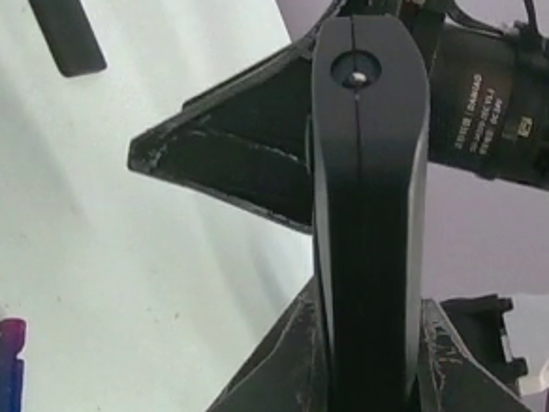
What's the additional depth of point (301, 371) compared with point (333, 136)? 1.1 inches
What's the additional depth of point (143, 296) compared with point (341, 230)? 12.9 inches
What's the additional depth of point (222, 356) compared with point (339, 324)? 14.7 inches
